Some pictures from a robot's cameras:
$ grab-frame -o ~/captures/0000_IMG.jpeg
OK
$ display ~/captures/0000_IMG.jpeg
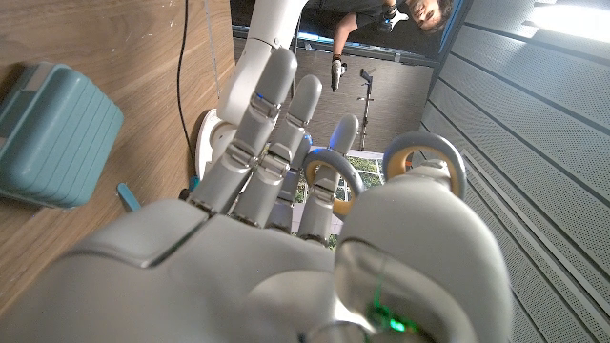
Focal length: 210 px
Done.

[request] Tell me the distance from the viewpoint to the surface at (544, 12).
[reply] About 1116 millimeters.
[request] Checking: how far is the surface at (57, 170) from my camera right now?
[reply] About 192 millimeters.
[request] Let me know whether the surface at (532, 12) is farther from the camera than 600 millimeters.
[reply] Yes.
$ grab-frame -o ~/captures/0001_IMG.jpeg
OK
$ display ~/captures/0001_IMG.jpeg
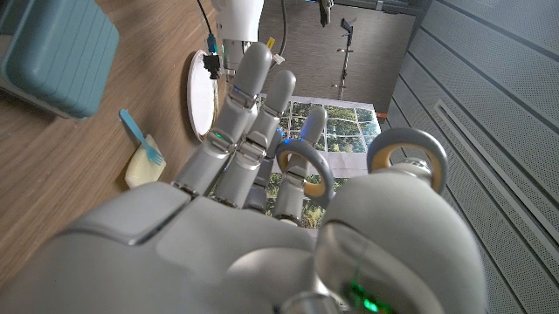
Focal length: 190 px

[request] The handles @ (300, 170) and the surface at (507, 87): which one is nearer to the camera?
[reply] The handles @ (300, 170).
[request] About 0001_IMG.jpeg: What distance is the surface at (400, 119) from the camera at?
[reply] About 2009 millimeters.
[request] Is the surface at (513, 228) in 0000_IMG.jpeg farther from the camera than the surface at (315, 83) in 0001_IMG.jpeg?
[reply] No.
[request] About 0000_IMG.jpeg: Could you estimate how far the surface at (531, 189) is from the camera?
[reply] About 1149 millimeters.
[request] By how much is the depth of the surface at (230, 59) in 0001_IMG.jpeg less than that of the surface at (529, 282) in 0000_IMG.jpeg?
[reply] 761 millimeters.
